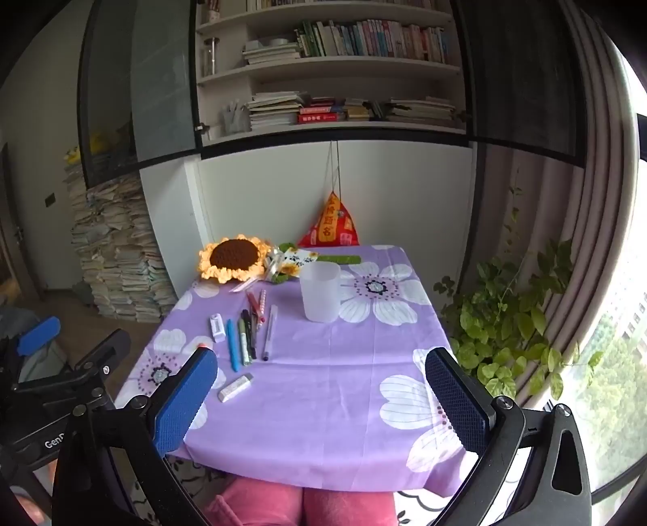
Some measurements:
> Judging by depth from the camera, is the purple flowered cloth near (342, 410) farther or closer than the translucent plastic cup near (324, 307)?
closer
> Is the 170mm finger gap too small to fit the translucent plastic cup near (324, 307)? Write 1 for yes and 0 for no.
0
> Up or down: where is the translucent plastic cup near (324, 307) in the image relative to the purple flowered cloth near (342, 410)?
up
